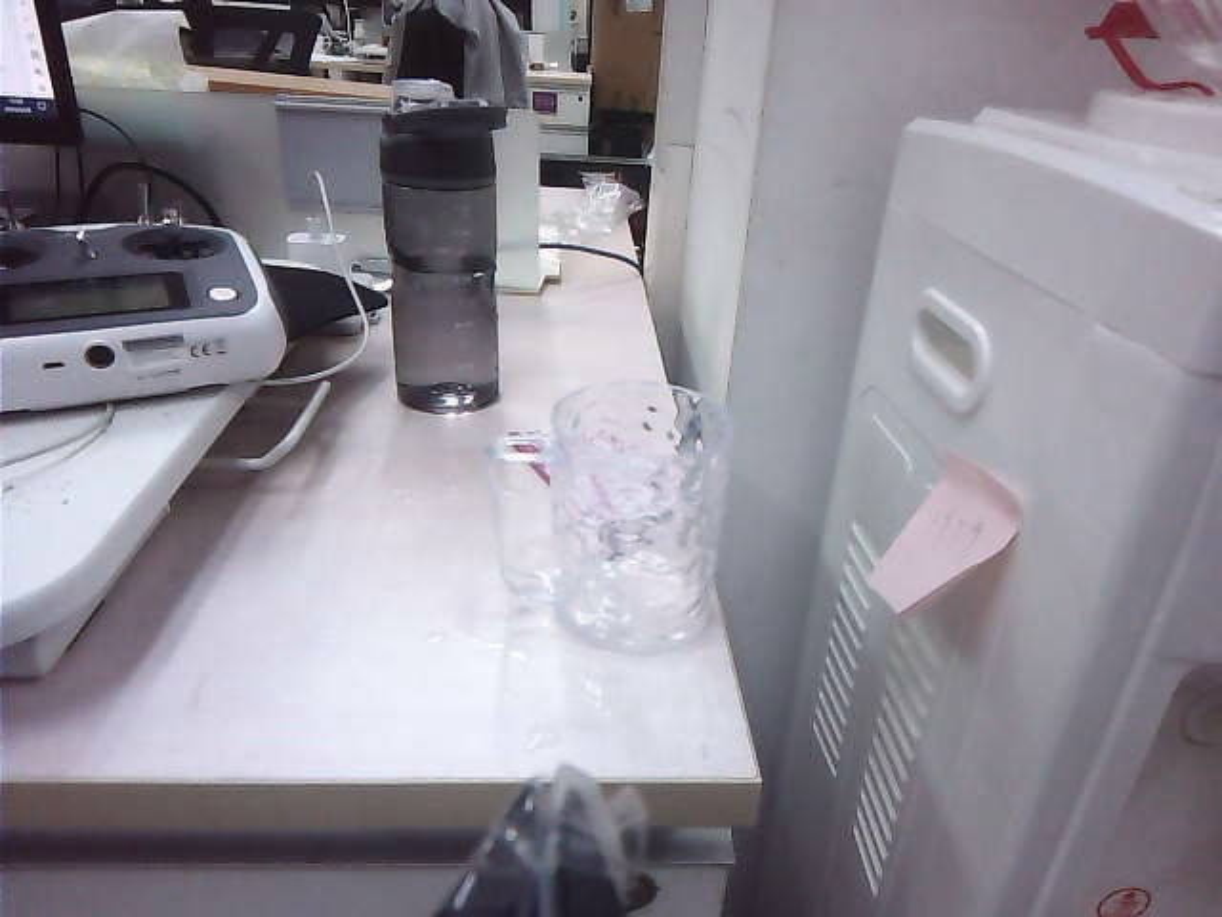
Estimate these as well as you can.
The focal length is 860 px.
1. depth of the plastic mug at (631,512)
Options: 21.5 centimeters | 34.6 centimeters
34.6 centimeters
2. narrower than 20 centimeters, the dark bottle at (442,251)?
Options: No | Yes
Yes
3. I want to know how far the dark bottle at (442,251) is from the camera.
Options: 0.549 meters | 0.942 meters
0.549 meters
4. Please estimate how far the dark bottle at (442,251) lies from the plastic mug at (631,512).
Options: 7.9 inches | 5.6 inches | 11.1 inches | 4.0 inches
11.1 inches
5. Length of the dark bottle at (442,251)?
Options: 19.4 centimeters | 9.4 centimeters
19.4 centimeters
